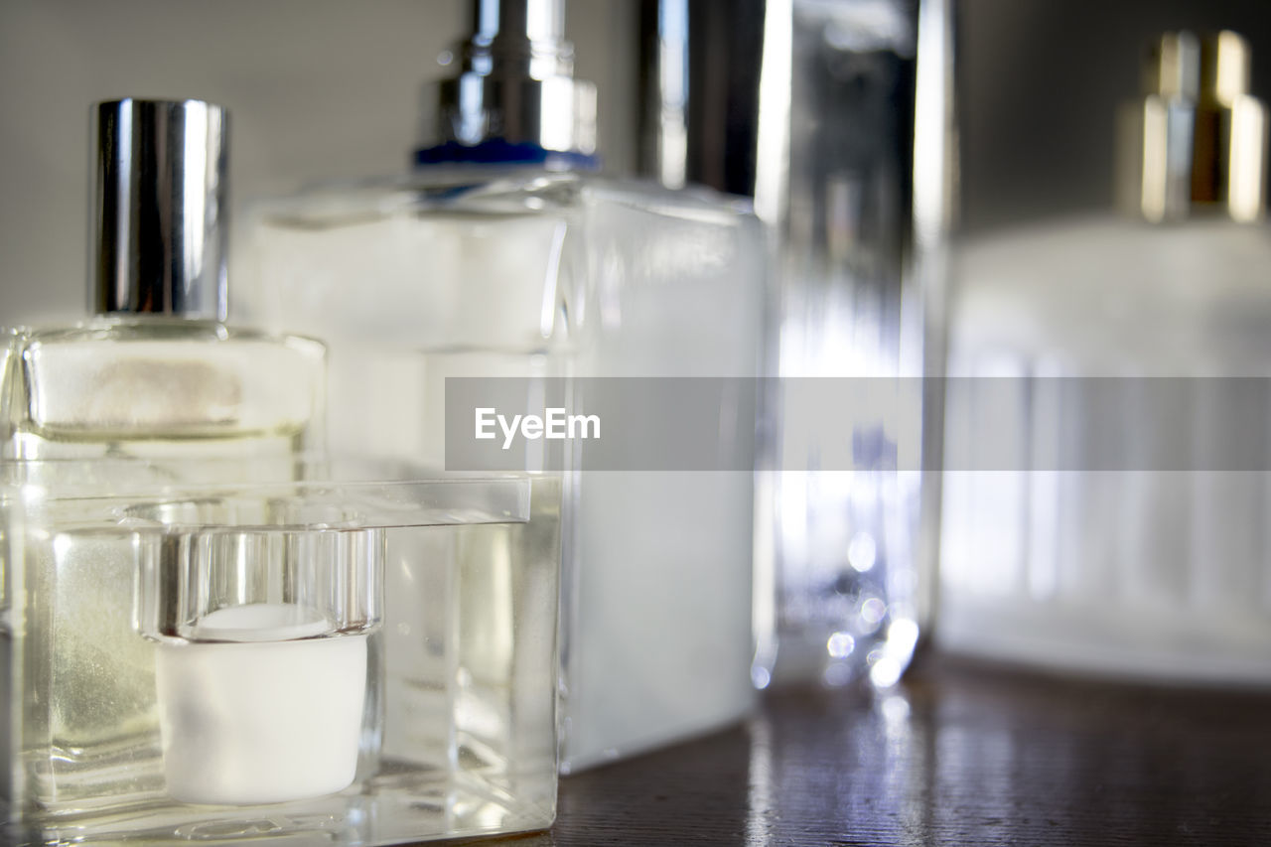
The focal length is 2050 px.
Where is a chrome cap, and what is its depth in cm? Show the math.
Pixel: (162, 208)
Edges: (162, 100), (162, 314)
Apparent size = 314 - 100 = 214 px
True size: about 2.7 cm
Distance from the camera = focal length * true size / apparent size = 2050 * 2.7 / 214 = 25.9 cm
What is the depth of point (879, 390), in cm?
32.6
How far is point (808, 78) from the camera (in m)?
0.320
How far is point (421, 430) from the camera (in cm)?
27.4
